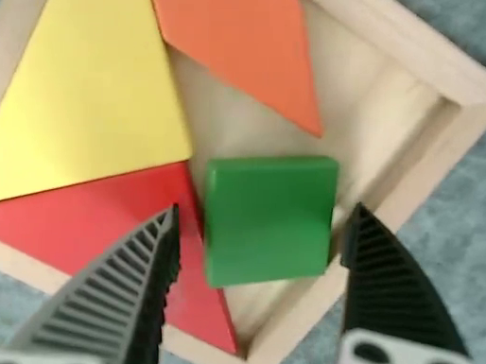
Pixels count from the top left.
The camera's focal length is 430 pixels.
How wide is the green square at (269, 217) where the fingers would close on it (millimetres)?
36mm.

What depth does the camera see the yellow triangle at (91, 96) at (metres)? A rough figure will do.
0.11m.

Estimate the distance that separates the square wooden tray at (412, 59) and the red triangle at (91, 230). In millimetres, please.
98mm.

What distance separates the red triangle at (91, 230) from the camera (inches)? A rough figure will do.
5in.

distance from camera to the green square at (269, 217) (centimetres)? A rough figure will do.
12cm.

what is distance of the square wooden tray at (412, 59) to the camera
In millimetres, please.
108mm.

